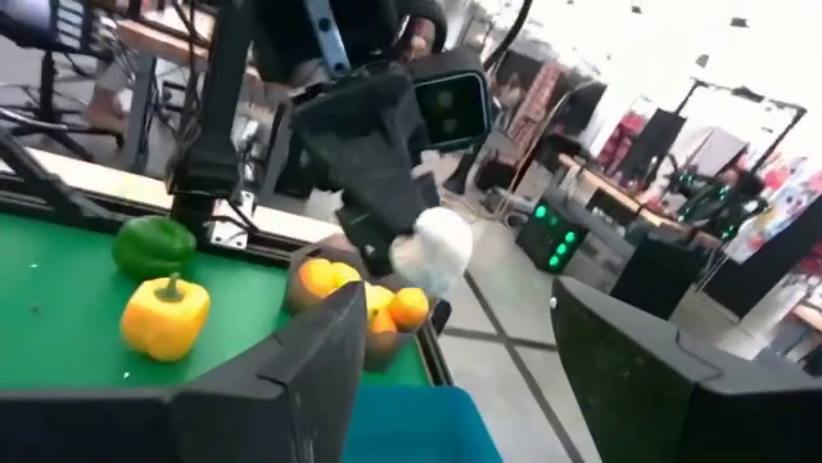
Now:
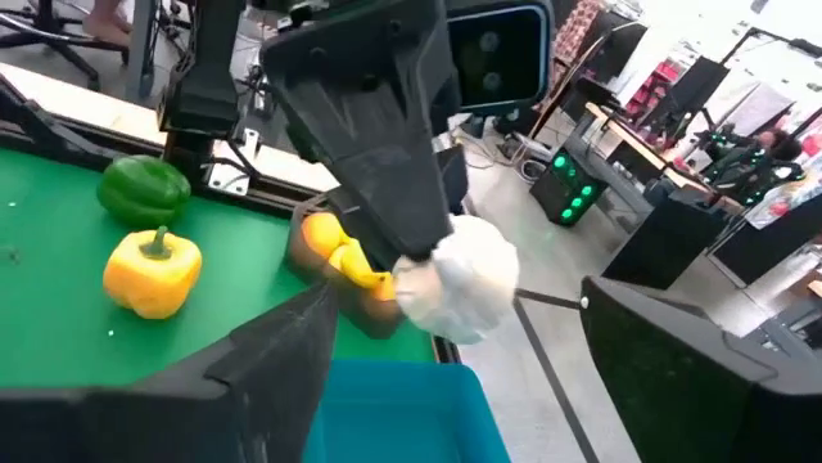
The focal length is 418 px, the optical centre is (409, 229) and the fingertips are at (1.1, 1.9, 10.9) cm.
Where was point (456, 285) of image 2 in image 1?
[431, 244]
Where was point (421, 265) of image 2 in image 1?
[409, 238]
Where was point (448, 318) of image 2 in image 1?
[428, 270]
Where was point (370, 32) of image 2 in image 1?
[364, 98]
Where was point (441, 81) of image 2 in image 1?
[413, 125]
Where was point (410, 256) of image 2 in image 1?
[401, 233]
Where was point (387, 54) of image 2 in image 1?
[376, 112]
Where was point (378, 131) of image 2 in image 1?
[374, 159]
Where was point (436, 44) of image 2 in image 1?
[408, 102]
